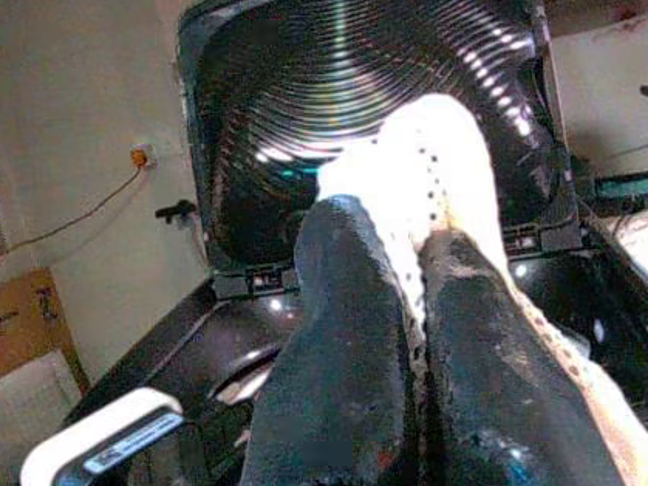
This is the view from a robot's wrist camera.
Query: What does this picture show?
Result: Two dark gripper fingers with bright white, dotted material around their tips are seen in front of an open black lid with curved ridges.
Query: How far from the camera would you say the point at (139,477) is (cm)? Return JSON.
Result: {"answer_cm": 17.9}
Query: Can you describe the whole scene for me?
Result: Two dark gripper fingers reach up the middle of the view, with overexposed white material with dark dots or holes around them. Behind them is a raised, glossy black lid with curved ridges. To the left, an orange plug with a cable is on a pale wall, and a white, rounded object with a label is in the lower corner.
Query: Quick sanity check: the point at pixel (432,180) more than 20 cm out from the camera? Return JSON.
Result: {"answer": false}
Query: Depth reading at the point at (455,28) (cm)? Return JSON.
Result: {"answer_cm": 73.6}
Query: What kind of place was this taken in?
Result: It looks like an indoor space with a pale wall.
